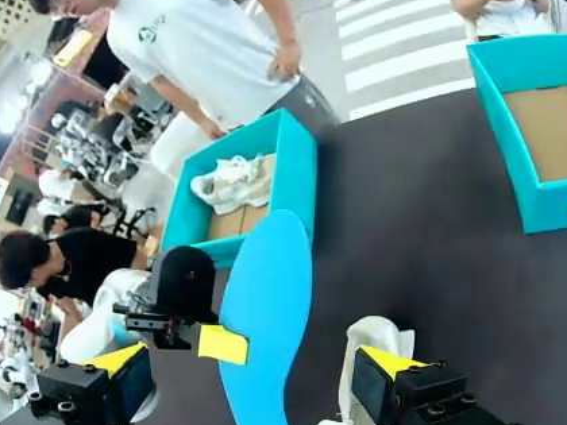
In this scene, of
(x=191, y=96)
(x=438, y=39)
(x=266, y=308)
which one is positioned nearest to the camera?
(x=266, y=308)

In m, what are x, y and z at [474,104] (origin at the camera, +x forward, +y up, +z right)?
(0.464, 0.235, 0.400)

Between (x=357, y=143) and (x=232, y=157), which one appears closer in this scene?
(x=357, y=143)

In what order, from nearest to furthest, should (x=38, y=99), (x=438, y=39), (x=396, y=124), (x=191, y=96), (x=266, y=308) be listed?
(x=266, y=308), (x=396, y=124), (x=191, y=96), (x=438, y=39), (x=38, y=99)

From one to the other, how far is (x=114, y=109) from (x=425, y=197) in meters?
4.35

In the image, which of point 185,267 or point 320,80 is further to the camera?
point 320,80

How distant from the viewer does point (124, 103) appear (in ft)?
12.58

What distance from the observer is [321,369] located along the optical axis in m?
0.44

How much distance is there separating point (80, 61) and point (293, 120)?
5930mm

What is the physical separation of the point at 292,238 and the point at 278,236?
0.01 m

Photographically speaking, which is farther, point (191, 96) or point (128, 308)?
point (191, 96)

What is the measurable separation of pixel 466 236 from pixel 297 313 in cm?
36.0

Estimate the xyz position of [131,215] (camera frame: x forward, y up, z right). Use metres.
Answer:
(3.399, 0.005, -2.005)

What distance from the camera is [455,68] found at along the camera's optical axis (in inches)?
55.01

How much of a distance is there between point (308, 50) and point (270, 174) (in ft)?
7.82

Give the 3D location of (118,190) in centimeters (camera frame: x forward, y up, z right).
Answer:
(420.3, 43.3, -275.2)

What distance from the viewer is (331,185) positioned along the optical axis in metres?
0.61

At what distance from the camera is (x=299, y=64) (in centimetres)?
78.5

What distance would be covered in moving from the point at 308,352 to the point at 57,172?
4635mm

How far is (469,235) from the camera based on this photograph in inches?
15.36

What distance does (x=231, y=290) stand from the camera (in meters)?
0.23

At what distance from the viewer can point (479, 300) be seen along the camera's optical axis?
13.30 inches

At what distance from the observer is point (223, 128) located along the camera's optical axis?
1.00 m
